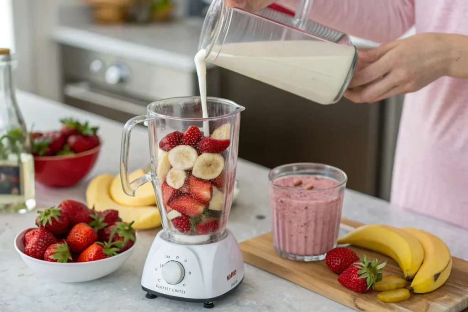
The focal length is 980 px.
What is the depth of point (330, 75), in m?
1.444
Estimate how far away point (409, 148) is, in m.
1.712
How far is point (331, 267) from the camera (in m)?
1.338
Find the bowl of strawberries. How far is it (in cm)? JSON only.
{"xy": [76, 242], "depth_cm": 130.8}
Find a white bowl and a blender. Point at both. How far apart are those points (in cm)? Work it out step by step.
White bowl: pixel (72, 268), depth ≈ 129.0 cm
Blender: pixel (189, 197), depth ≈ 126.1 cm
Gap in the image plane ≈ 18.1 cm
Depth gap = 129.0 - 126.1 = 2.9 cm
Straight-line distance = sqrt(gap in the image plane^2 + depth gap^2) = sqrt(18.1^2 + 2.9^2) = 18.3 cm
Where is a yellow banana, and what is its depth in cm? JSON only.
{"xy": [389, 245], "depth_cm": 136.1}
